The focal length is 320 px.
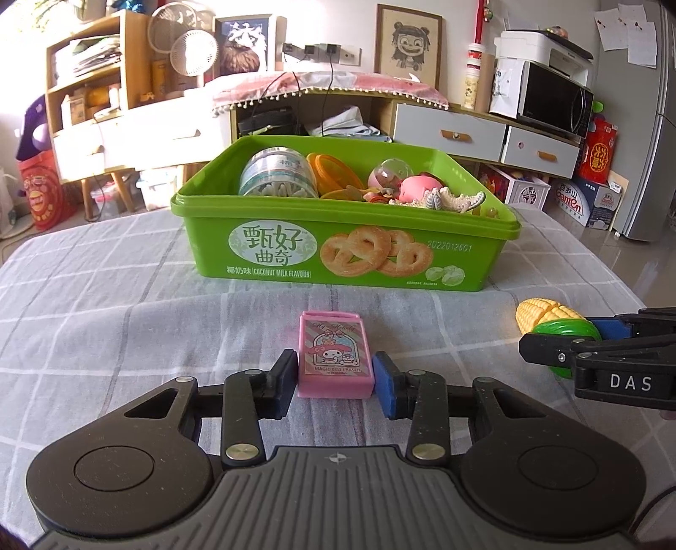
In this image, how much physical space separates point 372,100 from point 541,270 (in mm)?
1073

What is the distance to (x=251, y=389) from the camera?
3.64 inches

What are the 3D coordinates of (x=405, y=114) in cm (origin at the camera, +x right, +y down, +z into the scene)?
(23.8, -59.1, 96.3)

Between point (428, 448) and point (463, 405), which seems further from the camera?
point (463, 405)

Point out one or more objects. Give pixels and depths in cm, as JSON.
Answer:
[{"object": "grey checked cloth", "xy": [127, 330], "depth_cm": 17.8}, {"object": "pink eraser box", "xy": [335, 356], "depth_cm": 15.2}, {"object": "green cookie tub", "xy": [338, 254], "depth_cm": 21.6}]

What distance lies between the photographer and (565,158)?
3.614 feet

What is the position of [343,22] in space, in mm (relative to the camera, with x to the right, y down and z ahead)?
(27, -1064, 947)

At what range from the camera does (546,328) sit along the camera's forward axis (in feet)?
0.543

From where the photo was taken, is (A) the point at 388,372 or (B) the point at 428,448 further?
(A) the point at 388,372

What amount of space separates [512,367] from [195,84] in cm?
133.6

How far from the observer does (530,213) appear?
0.395 metres

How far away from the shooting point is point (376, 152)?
1.166 ft

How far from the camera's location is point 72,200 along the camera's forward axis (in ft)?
3.419

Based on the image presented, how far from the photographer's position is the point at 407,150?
1.161ft

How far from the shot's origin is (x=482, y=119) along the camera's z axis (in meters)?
0.990

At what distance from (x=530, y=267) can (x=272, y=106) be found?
101.1 centimetres

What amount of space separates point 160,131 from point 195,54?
0.333 metres
